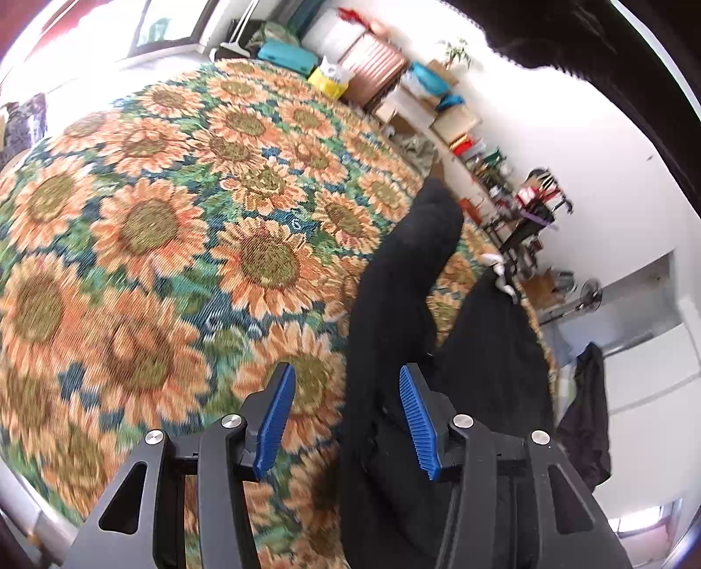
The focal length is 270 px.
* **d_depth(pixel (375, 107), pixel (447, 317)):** 153.0 cm
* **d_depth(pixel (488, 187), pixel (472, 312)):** 158.8 cm
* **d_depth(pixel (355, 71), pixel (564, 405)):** 113.1 cm
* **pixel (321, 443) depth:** 15.1 cm
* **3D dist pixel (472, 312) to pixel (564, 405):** 50.9 cm
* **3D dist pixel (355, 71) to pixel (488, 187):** 145.9 cm
